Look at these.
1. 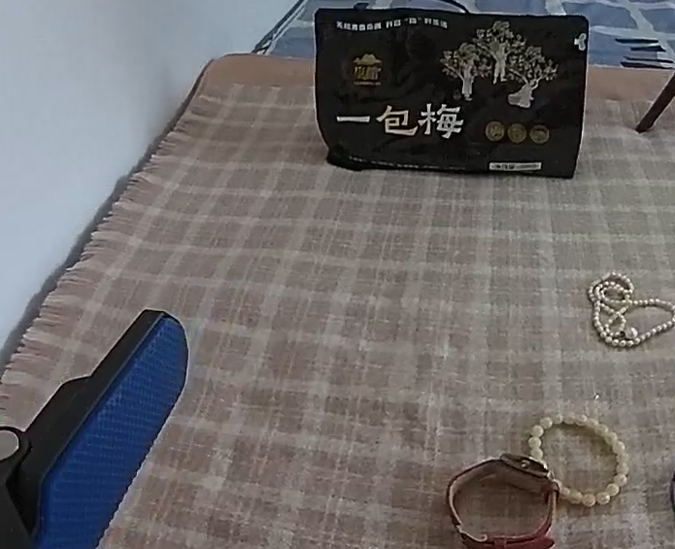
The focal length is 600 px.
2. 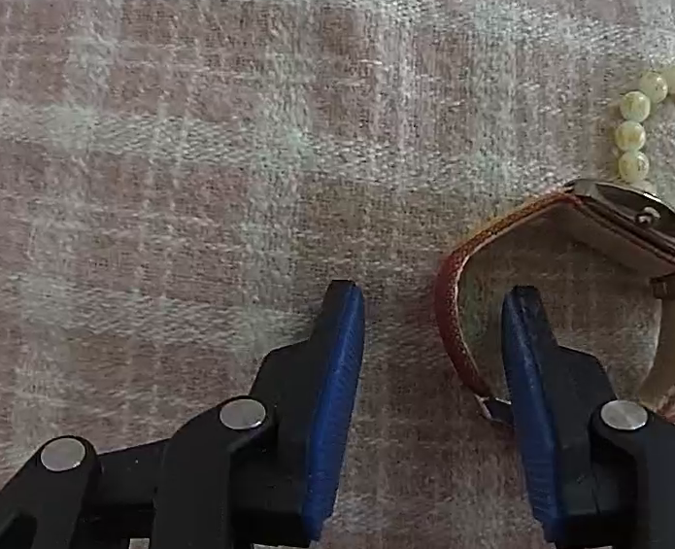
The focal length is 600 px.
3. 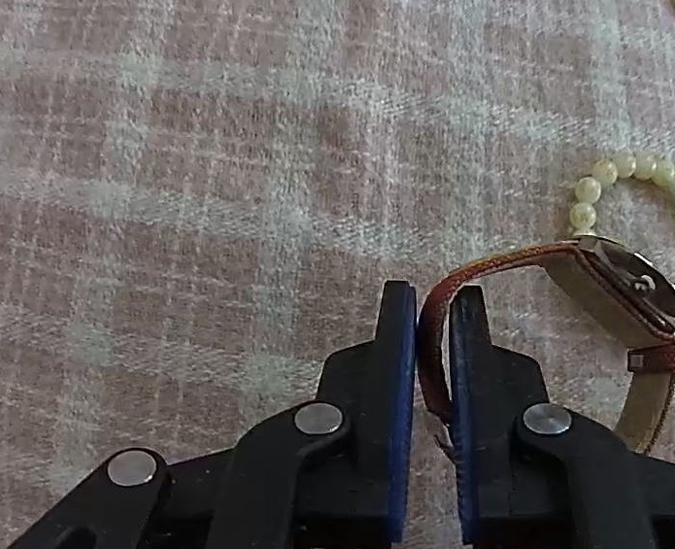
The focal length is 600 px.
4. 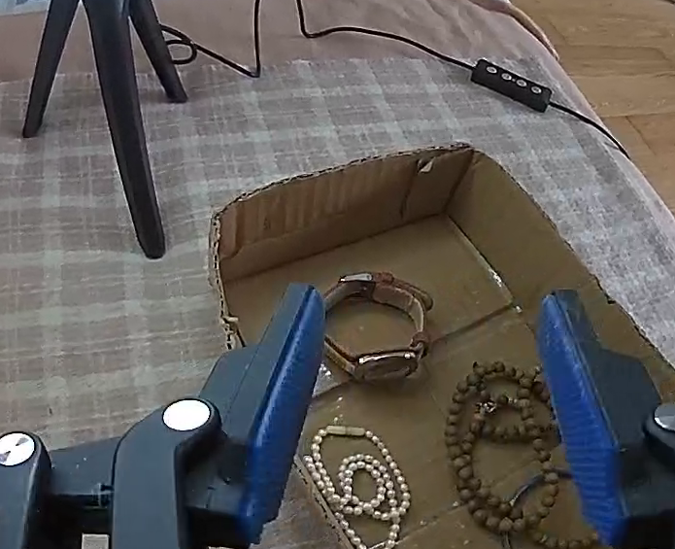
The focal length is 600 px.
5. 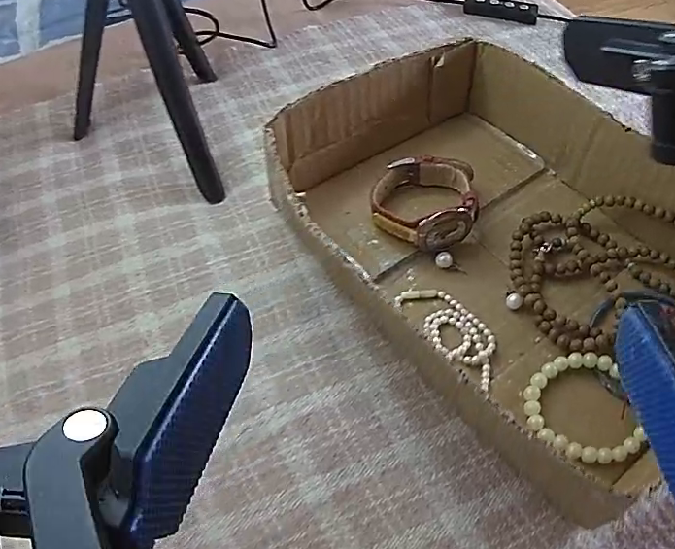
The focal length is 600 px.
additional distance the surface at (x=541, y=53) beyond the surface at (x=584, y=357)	18 centimeters
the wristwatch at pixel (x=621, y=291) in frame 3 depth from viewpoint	12 centimeters
